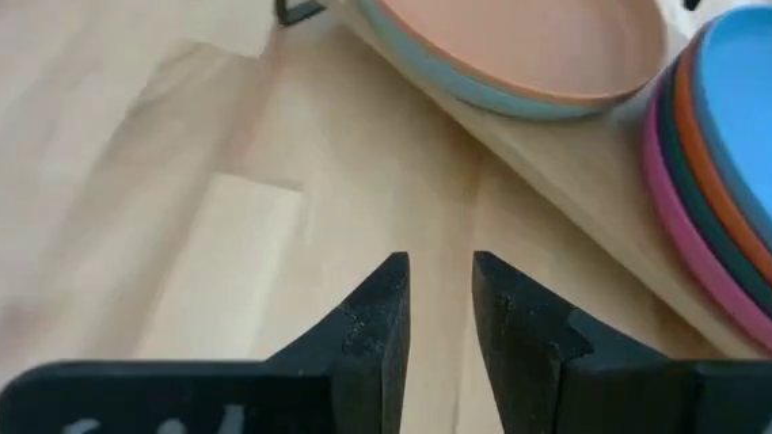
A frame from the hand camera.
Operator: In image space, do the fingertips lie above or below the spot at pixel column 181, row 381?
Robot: In the 2D image, the fingertips are above the spot at pixel column 181, row 381.
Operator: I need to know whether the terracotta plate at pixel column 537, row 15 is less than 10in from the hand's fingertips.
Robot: Yes
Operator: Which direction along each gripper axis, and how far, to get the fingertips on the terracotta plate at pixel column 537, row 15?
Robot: The fingertips will meet the terracotta plate at pixel column 537, row 15 after a gripper-frame move of 2.7in right, 2.5in up and 7.3in forward.
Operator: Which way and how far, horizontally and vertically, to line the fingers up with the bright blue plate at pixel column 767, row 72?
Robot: 7.3in right and 1.3in up to line up with the bright blue plate at pixel column 767, row 72.
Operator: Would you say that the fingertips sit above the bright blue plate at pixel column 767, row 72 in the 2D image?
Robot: No.
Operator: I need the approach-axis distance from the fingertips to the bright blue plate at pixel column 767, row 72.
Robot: Roughly 5.8in.
